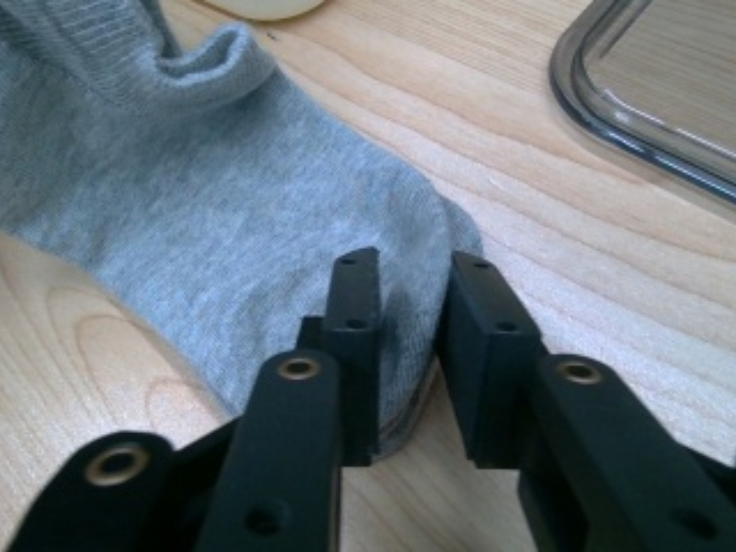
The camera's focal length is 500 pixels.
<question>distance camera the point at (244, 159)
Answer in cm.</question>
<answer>13.2 centimeters</answer>
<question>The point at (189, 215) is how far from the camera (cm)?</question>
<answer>12.8 centimeters</answer>
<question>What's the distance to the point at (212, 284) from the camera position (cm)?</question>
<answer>11.6 centimeters</answer>
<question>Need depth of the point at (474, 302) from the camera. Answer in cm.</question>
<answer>7.9 centimeters</answer>
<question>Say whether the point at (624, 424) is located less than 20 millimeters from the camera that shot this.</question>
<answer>no</answer>
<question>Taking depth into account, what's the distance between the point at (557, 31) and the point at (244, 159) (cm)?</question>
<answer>10.7 centimeters</answer>
